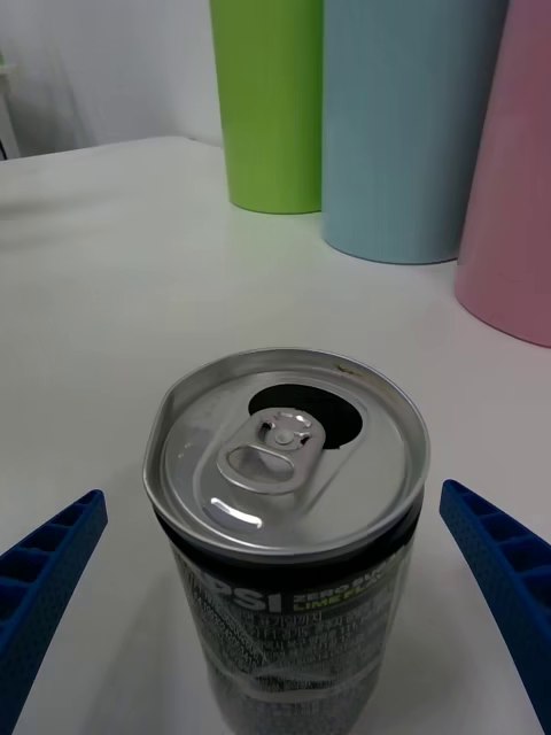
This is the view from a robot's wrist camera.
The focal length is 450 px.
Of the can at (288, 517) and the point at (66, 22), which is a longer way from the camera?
point at (66, 22)
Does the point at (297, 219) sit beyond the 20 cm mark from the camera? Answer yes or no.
yes
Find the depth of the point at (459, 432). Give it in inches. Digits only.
8.9
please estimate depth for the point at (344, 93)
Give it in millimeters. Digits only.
339
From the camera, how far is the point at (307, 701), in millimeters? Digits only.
97
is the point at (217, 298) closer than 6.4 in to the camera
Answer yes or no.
no
